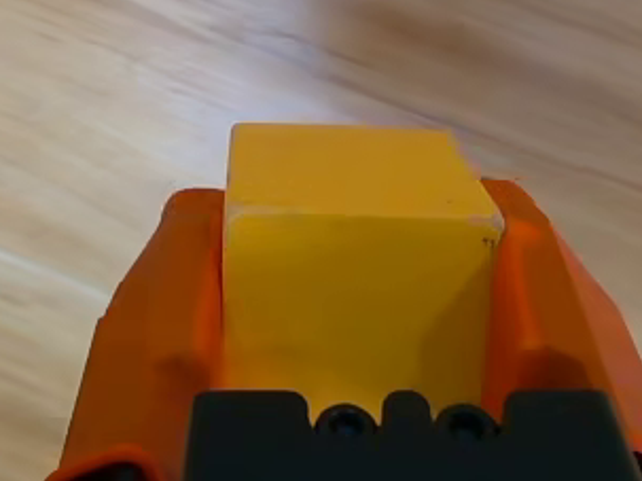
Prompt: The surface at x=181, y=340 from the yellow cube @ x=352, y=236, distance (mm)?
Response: 30 mm

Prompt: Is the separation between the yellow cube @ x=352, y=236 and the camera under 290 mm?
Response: yes

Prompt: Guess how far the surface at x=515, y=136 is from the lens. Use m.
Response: 0.242 m

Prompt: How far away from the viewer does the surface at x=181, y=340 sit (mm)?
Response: 107 mm

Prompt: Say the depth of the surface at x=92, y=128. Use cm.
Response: 25.1 cm

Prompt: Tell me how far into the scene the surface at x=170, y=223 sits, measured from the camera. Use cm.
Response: 13.2 cm

